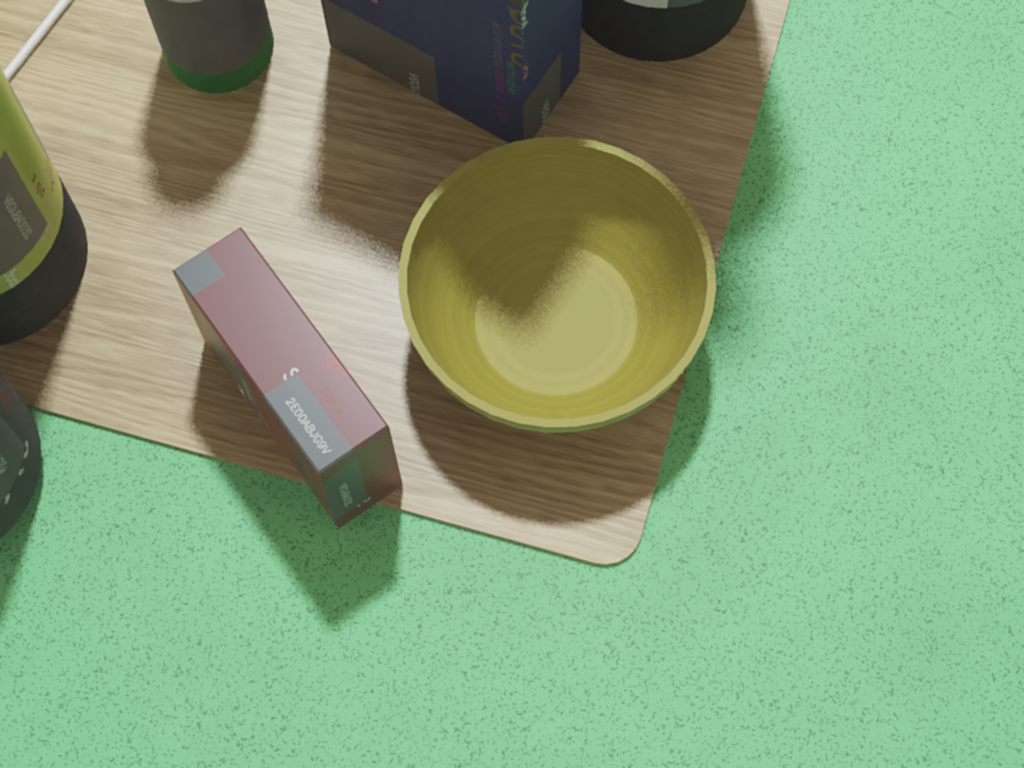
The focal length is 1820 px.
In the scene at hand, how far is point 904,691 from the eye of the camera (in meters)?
0.645

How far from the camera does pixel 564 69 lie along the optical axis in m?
0.711

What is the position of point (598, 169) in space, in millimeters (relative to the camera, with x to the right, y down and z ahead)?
(32, -80, 683)

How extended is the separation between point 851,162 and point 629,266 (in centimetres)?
10.2

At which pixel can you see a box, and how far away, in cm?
(290, 377), 61.8 cm

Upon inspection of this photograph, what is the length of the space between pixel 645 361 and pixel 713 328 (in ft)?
0.115

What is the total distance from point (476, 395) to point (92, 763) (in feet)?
0.616

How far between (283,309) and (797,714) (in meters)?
0.230

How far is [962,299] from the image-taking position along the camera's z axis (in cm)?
69.8

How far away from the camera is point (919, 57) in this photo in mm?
736

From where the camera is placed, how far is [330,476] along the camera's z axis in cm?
61.5

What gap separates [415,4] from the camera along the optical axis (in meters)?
0.665

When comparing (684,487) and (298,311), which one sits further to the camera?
(684,487)

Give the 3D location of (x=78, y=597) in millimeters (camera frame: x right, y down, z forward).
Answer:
(-158, 78, 662)

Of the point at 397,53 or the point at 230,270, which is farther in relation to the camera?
the point at 397,53

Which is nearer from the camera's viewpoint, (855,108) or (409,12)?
(409,12)

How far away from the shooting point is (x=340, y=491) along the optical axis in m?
0.634

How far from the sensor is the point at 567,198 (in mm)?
694
